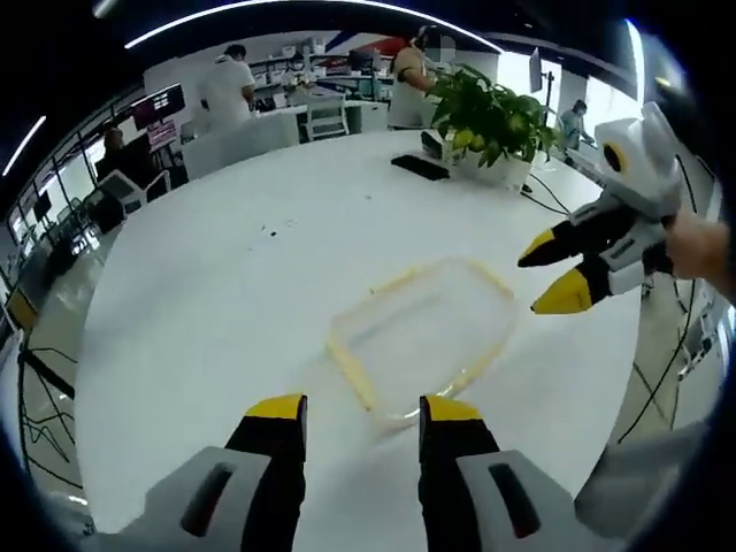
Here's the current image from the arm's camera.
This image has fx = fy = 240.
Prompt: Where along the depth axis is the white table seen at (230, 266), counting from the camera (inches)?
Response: 13.8

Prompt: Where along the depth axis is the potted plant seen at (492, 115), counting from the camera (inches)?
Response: 16.2

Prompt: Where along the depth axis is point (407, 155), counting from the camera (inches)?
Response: 26.5

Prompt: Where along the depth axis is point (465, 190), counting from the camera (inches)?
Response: 21.1

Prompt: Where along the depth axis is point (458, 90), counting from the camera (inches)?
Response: 16.5

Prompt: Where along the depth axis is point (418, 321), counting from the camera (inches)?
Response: 11.1

